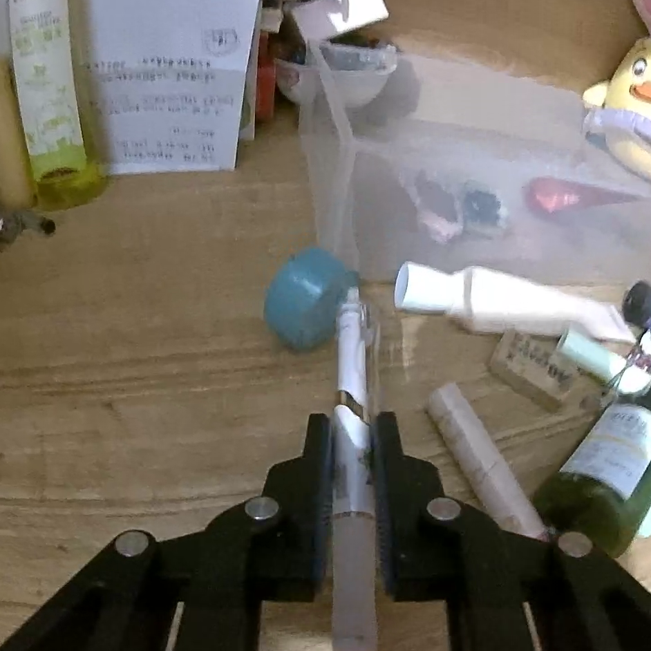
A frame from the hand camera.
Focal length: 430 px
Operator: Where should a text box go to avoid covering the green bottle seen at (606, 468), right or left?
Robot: Left.
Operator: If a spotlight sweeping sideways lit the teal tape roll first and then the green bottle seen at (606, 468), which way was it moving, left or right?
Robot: Right.
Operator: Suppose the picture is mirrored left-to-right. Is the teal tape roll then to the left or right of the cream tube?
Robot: Right.
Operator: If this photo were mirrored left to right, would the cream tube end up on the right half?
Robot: No.
